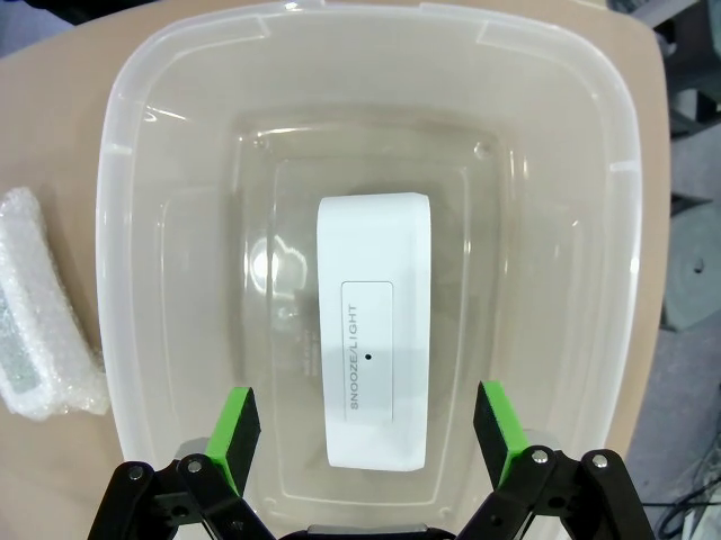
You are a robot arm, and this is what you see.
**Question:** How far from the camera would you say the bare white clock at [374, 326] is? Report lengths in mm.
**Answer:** 171 mm

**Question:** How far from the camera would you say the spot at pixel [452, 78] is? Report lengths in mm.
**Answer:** 160 mm

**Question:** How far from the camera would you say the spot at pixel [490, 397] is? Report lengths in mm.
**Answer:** 125 mm

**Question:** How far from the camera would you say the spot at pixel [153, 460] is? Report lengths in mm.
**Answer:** 165 mm

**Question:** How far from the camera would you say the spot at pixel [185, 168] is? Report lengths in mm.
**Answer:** 190 mm

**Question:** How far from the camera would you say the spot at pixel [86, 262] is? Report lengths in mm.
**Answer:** 248 mm

